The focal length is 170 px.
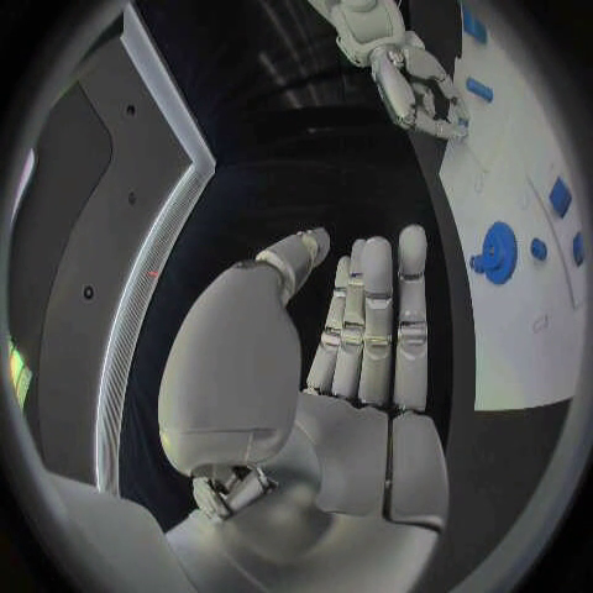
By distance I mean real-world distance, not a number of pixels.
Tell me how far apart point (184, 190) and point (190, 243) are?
1.365 ft

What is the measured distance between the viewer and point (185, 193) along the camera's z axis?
3.362 feet

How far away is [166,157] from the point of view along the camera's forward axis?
84.4 cm

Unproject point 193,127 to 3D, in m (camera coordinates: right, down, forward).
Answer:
(-0.806, -1.036, 0.878)

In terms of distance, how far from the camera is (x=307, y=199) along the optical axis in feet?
2.443

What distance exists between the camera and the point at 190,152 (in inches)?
37.70

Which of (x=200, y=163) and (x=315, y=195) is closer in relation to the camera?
(x=315, y=195)

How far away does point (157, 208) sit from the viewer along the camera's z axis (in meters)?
0.894

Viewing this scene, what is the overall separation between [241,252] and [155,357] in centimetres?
72.4

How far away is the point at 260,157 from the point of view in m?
1.001

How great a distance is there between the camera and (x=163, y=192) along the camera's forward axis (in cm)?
90.3

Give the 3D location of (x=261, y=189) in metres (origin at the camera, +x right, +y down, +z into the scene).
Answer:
(-0.218, -0.498, 0.881)

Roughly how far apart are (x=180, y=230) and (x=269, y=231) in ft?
2.666

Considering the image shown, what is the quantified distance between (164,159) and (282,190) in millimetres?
970

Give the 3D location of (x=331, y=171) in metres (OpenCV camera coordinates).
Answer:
(0.161, -0.502, 0.737)

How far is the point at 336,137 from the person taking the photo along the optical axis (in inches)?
30.96

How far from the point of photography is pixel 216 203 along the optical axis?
992 mm

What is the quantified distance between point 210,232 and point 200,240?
3.25 inches

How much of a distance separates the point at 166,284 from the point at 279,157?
987mm
